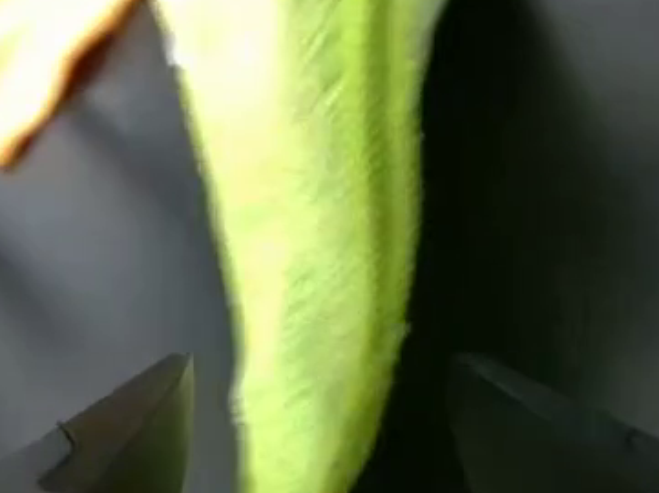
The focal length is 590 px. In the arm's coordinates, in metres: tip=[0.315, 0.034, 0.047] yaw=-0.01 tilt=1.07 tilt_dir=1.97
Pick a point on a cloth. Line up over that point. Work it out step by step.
Cloth: at (303, 309)
Where the gripper would land: (317, 374)
Error right in the picture ≈ 0.005 m (measured in the arm's xy plane; from this camera angle, the point appears left of the landing spot)
Error up in the picture ≈ 0.006 m
Picture right, in the arm's axes = (cos(yaw), sin(yaw)) = (cos(-0.01), sin(-0.01)) = (1.000, -0.010)
Picture up, in the arm's axes = (-sin(yaw), cos(yaw)) = (0.010, 1.000)
Move = error right × picture right + error up × picture up = 0.005 × (1.000, -0.010) + 0.006 × (0.010, 1.000) = (0.005, 0.006) m
Target = tip + move = (0.315, 0.034) + (0.005, 0.006) = (0.320, 0.040) m
Length of the move = √(0.005² + 0.006²) = 0.008 m
Lined up before the move (within 0.02 m)? 0.008 < 0.02, so yes
